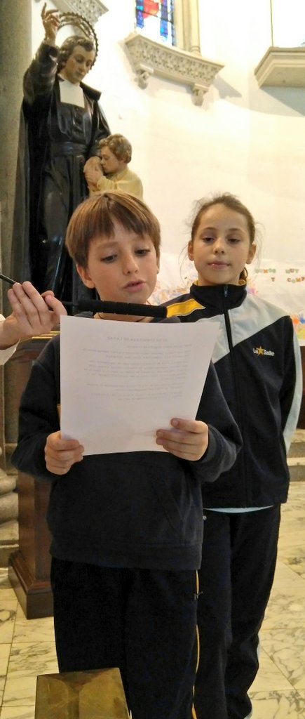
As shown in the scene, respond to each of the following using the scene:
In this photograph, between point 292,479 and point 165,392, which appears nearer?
point 165,392

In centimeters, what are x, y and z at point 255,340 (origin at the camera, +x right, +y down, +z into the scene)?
(22, -4, 116)

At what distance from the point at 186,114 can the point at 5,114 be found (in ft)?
8.41

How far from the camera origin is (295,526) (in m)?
2.85

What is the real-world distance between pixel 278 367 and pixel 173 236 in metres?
4.18

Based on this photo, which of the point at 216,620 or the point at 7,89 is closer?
the point at 216,620

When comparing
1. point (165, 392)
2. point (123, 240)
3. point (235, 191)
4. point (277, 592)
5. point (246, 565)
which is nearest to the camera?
point (165, 392)

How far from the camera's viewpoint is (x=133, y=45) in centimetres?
494

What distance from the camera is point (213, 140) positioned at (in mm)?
5418

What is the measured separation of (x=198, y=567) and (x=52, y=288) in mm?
2217

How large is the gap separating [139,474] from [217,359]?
0.41 meters

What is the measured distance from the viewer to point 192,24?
5.43m

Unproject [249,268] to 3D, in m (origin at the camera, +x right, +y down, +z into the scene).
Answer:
(0.96, -0.89, 5.40)

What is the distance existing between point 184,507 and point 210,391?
18cm

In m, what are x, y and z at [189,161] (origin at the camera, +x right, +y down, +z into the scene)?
(0.36, -1.91, 5.30)

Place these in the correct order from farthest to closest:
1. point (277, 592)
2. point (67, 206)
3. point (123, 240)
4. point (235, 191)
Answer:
1. point (235, 191)
2. point (67, 206)
3. point (277, 592)
4. point (123, 240)

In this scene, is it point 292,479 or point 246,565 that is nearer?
point 246,565

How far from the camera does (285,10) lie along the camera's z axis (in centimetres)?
577

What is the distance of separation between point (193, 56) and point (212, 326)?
529cm

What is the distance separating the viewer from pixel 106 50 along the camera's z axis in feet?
15.9

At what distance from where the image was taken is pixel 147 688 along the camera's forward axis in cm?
77

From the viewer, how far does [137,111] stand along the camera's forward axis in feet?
16.5

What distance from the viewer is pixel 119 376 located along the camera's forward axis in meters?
0.67
